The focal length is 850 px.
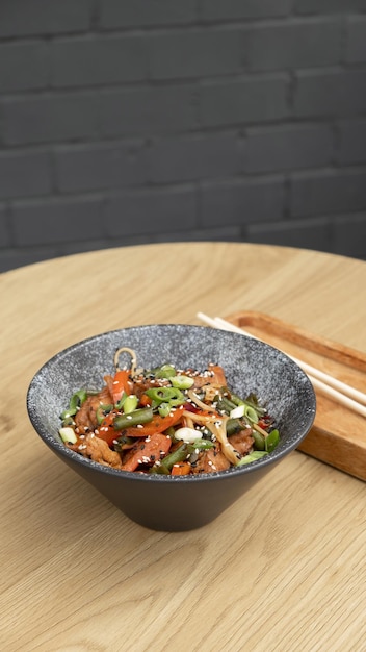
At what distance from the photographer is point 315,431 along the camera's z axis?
1076mm

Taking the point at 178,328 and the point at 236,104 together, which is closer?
the point at 178,328

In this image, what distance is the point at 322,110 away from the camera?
263 cm

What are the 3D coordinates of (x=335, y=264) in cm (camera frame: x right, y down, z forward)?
(30, -12, 165)

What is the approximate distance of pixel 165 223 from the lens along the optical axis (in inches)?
104

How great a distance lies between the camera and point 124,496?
2.85 ft

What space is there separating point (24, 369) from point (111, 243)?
53.4 inches

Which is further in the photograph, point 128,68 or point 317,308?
point 128,68

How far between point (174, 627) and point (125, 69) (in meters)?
1.88

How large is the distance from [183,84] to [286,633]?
1.93 m

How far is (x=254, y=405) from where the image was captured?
104cm

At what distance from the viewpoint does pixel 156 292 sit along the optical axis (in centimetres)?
153

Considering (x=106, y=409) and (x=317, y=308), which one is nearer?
(x=106, y=409)

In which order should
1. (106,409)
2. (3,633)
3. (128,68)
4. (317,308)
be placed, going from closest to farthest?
(3,633) < (106,409) < (317,308) < (128,68)

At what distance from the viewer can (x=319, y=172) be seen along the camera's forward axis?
271 centimetres

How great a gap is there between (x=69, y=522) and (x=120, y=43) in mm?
1713

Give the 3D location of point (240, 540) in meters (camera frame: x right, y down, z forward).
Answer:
(0.07, 0.24, 0.96)

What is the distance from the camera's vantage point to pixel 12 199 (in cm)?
247

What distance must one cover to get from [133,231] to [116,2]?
2.19 ft

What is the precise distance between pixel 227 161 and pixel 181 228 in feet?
0.82

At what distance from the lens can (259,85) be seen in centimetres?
254

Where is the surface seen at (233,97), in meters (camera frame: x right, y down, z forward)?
(0.15, -0.68, 2.53)

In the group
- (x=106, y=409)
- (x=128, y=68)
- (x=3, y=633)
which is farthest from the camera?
(x=128, y=68)
